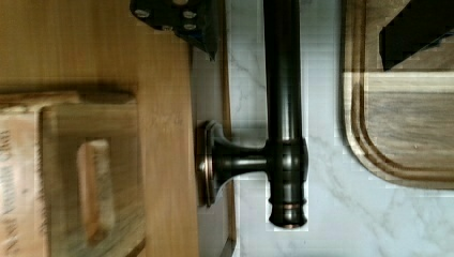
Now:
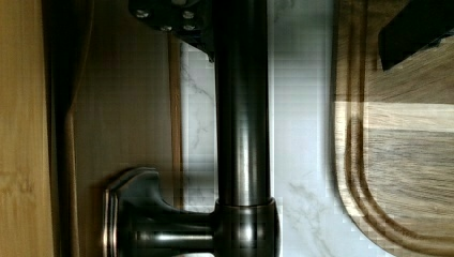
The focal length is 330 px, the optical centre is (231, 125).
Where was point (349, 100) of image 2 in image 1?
[353, 72]
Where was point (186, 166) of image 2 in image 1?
[232, 125]
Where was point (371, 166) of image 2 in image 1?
[369, 118]
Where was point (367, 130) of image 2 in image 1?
[367, 92]
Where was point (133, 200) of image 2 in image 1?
[216, 139]
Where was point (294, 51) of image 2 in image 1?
[312, 37]
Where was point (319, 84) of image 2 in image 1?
[331, 58]
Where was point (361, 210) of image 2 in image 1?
[363, 150]
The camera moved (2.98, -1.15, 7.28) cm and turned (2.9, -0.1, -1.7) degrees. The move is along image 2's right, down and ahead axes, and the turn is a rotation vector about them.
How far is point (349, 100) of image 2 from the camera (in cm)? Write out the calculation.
Match in image 1: (353, 72)
Lens distortion: small
Corrected for the turn = (353, 72) rotated by (-2.9, 0.1, 1.7) degrees = (354, 93)
Parallax in y = 93 - 100 = -7 px, too small to triangulate
Depth ≈ 18.5 cm
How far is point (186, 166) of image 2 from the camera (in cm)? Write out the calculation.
Match in image 1: (232, 125)
Lens distortion: small
Corrected for the turn = (232, 125) rotated by (-2.9, 0.1, 1.7) degrees = (232, 142)
Parallax in x = 232 - 186 = 46 px
Pixels from centre = 232 - 231 = 1 px
Depth = (focal length · move right - pixels from centre · move ahead) / parallax = (330 · 2.98 - 1 · 7.28) / 46 = (983.4 - 7.28) / 46 = 976.12 / 46 = 21.2 cm
